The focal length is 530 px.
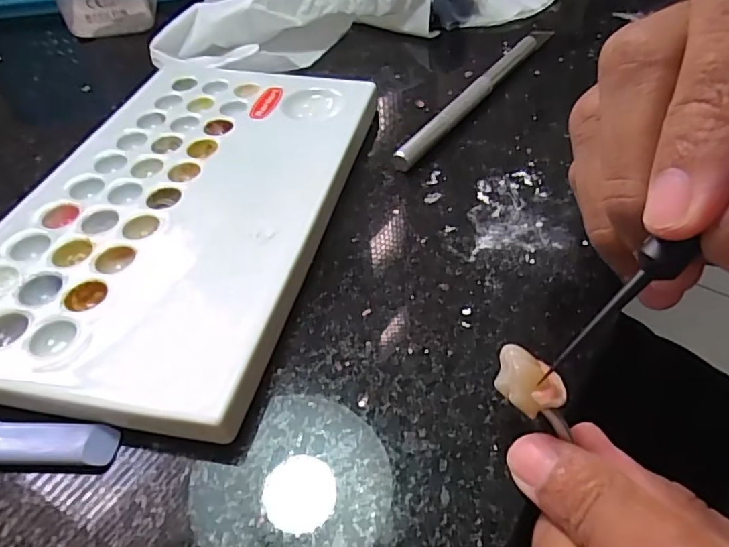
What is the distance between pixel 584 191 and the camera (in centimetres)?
12.1

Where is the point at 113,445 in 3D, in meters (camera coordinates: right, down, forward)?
(-0.057, 0.040, 0.133)

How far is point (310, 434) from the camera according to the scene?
5.18 inches

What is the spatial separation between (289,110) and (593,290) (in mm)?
133

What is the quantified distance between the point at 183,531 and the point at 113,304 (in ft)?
0.205

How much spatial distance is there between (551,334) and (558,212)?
0.170 feet

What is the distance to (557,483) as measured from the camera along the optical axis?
0.352 ft

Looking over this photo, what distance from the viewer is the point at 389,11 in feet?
0.861

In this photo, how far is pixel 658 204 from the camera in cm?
9.2

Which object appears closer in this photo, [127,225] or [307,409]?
[307,409]

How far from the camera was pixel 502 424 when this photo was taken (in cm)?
12.8

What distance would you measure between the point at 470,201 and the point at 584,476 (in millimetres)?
104

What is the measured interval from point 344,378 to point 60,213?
0.353 feet

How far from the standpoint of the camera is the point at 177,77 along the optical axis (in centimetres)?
23.3

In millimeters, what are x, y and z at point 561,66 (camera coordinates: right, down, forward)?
(97, -100, 247)

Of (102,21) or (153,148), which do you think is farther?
(102,21)

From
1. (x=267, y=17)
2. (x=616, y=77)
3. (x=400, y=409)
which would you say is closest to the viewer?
(x=616, y=77)

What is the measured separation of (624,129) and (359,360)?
0.086 metres

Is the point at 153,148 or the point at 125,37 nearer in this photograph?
the point at 153,148

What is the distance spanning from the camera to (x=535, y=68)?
0.244 m

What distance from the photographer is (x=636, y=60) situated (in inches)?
3.86

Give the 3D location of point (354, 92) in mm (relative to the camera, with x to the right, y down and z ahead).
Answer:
(-2, -74, 217)

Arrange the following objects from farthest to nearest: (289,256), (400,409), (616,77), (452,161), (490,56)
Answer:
(490,56)
(452,161)
(289,256)
(400,409)
(616,77)
